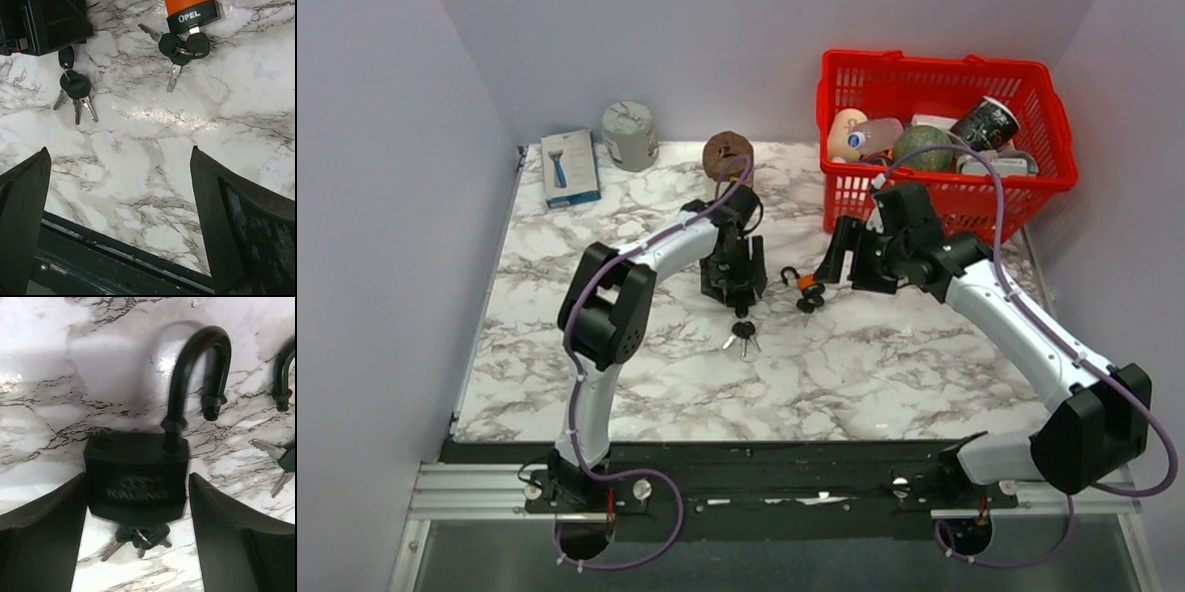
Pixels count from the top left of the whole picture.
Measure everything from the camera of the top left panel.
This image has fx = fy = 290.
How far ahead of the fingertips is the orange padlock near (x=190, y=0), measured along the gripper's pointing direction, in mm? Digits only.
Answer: 160
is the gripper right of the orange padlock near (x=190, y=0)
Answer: No
